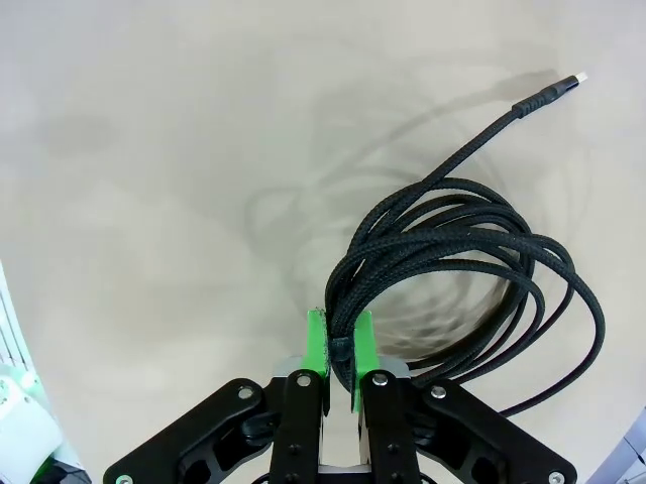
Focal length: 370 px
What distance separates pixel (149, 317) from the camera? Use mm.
approx. 191 millimeters
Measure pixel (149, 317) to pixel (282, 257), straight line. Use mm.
approx. 87 millimeters
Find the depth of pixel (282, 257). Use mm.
approx. 179 millimeters
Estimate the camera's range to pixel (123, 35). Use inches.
approx. 5.3 inches
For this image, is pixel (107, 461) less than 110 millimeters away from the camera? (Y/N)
N
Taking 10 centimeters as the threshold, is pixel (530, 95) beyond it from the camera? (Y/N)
Y
